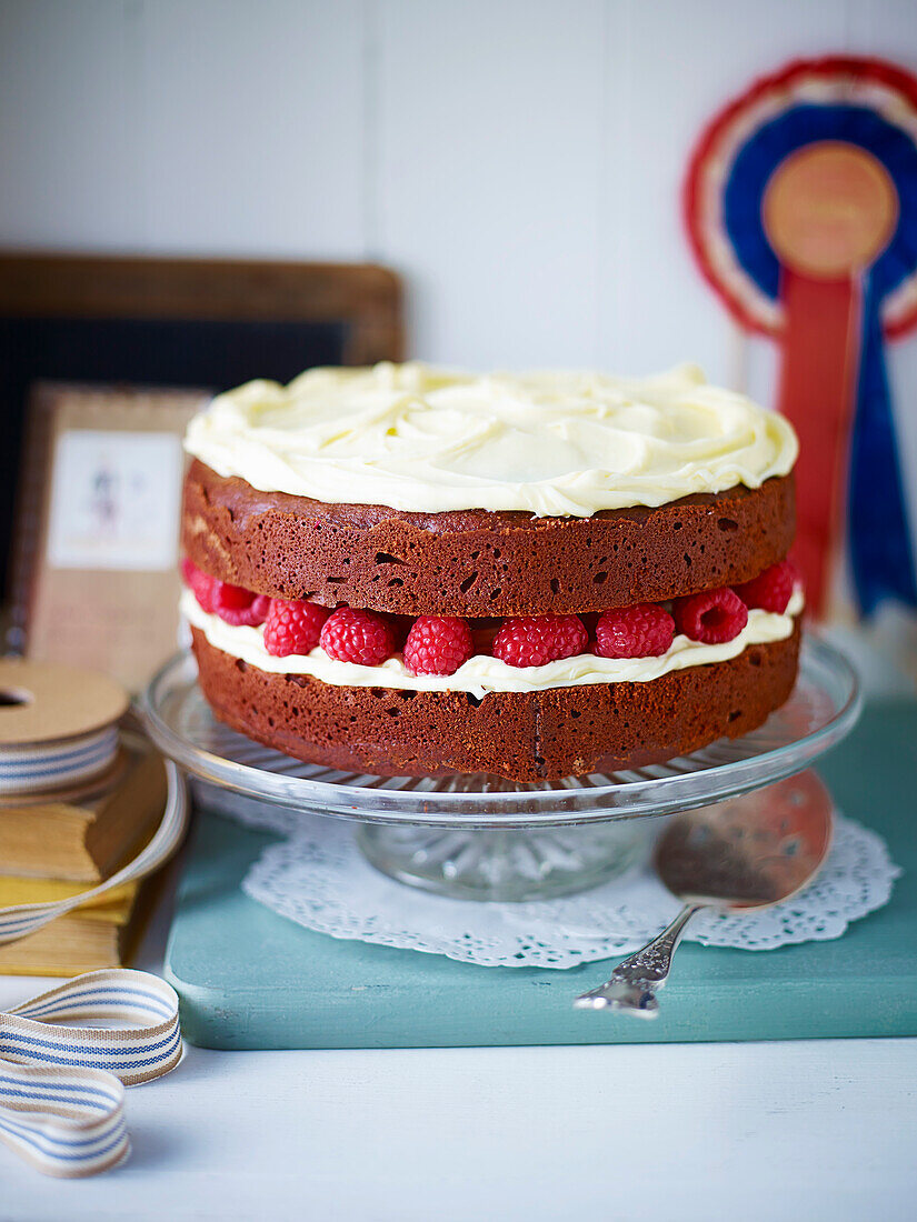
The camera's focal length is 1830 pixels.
What is the distance between the metal cake slice server near (725, 872) and the layered cake near (490, 569), measured point to point? Reply in plain English.
Looks like 14.2 cm.
How much length does the white paper doily near (538, 925) have? Reply in plain English.
That's around 21.0 cm.
Using depth, how far is the white paper doily near (538, 925) from the raspberry near (539, 639)? Reply in plain English.
Estimated: 10.2 cm.
What distance is the layered cake near (490, 569) from the camera at? Reply in plain English.
It's about 55.0 cm away.
camera to the white paper doily near (538, 925) distance pls
Reply in plain English.
59.4 cm.
What's the biggest dimension of the layered cake near (490, 569)? Reply in plain English.
I'd say 18.9 cm.
